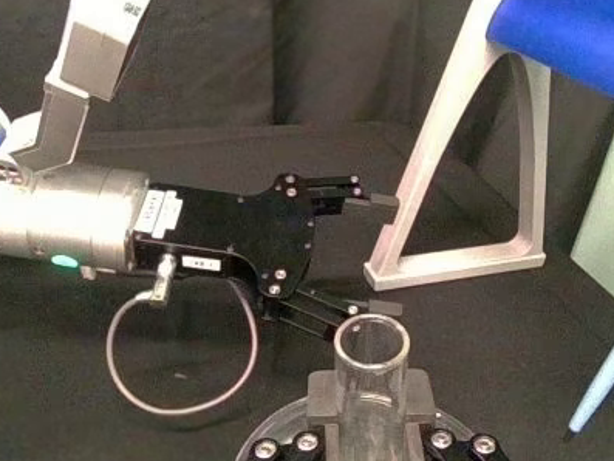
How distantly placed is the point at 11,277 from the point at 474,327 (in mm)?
360

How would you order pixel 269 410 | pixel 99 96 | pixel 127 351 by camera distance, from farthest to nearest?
pixel 127 351 > pixel 269 410 > pixel 99 96

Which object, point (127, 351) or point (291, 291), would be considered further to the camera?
point (127, 351)

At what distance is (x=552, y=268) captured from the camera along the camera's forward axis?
0.544 metres

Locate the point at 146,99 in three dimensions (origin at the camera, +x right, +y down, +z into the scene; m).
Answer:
(-0.197, -0.161, 0.742)

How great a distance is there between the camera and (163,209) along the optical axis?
0.337m

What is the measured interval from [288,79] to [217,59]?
0.096m

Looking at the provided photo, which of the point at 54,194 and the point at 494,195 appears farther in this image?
the point at 494,195

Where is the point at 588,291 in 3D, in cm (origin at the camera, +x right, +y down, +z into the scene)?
(23.9, 5.2, 51.5)

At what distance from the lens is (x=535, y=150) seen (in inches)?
18.71

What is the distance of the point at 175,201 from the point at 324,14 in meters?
0.474

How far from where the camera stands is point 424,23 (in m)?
0.760

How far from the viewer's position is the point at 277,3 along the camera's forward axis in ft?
2.351

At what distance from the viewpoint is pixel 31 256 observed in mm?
333

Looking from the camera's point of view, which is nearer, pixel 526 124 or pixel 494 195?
pixel 526 124

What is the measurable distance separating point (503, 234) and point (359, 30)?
1.076 ft

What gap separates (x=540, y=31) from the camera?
1.183ft

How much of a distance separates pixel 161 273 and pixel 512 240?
350mm

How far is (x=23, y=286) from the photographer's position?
1.549 ft

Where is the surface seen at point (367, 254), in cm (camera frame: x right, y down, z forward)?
(5.3, 2.1, 53.9)

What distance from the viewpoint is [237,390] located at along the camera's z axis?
0.398 meters

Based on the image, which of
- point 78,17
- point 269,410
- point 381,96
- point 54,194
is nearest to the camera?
point 78,17

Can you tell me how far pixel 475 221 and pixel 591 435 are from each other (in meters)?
0.259
